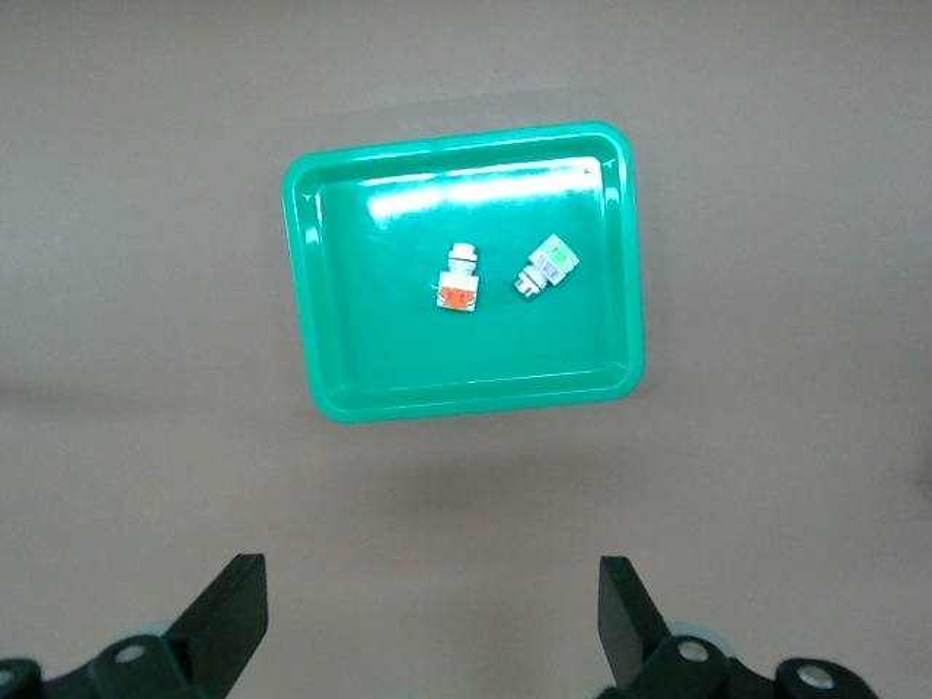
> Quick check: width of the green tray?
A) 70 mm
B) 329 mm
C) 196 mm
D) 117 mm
B
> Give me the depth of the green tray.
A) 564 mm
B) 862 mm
A
